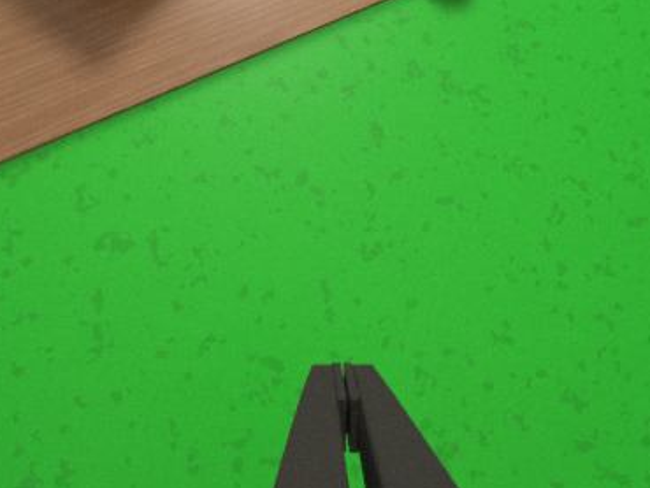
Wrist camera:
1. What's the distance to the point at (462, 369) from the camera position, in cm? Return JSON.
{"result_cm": 20.4}
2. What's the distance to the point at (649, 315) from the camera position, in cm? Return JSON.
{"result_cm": 21.8}
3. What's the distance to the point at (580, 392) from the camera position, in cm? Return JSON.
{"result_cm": 20.9}
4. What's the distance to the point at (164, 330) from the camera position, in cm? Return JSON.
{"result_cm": 19.0}
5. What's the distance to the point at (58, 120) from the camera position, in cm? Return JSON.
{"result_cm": 19.3}
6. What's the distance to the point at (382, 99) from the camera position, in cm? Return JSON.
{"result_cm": 21.6}
